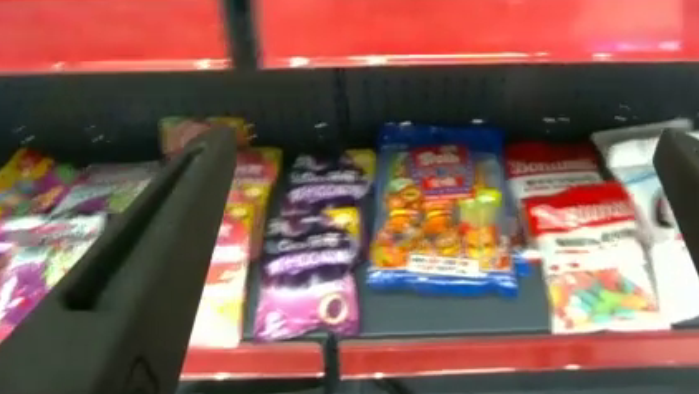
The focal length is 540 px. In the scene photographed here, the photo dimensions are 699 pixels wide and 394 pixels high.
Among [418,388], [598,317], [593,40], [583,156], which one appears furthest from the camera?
[418,388]

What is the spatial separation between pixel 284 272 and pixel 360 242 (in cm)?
9.0

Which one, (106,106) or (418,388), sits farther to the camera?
(418,388)

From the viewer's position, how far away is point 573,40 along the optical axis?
9.95 inches

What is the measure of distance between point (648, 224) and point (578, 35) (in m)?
0.415

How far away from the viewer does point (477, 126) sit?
0.701 m

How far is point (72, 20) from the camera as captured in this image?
0.276m

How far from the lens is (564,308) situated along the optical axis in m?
0.557

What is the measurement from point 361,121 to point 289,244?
0.630ft

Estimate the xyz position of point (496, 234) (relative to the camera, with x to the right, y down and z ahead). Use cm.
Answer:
(16.6, 4.3, 59.5)

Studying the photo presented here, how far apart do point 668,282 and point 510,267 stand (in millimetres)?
174

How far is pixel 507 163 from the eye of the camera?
0.691 m

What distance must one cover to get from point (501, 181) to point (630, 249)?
0.538ft

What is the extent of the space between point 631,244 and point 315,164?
0.387 meters

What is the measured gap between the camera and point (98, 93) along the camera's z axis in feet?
2.397

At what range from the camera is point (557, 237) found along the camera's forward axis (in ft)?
1.901

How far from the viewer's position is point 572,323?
0.551 m

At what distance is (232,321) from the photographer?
22.86 inches

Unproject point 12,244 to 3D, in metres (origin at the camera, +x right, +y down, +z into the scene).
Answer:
(-0.381, 0.053, 0.660)

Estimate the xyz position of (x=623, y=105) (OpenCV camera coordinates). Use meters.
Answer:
(0.368, -0.122, 0.680)

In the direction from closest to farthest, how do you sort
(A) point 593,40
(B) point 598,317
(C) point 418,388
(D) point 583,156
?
(A) point 593,40
(B) point 598,317
(D) point 583,156
(C) point 418,388

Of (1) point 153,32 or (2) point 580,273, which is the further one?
(2) point 580,273

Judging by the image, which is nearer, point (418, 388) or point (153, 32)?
point (153, 32)
